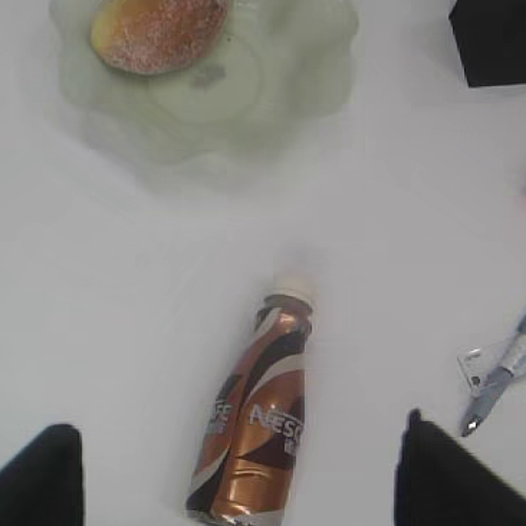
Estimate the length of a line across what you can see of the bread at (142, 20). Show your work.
True size ≈ 9.5 cm
Edges: (94, 20), (224, 20)
Apparent size = 224 − 94 = 130 px
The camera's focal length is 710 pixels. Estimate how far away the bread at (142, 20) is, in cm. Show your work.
Depth = focal length × true size / apparent size = 710 × 9.5 / 130 = 51.9 cm
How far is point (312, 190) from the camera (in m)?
0.53
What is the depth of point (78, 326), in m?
0.48
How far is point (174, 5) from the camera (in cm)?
49.3
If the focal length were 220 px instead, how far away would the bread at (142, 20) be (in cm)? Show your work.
Depth = focal length × true size / apparent size = 220 × 9.5 / 130 = 16.1 cm
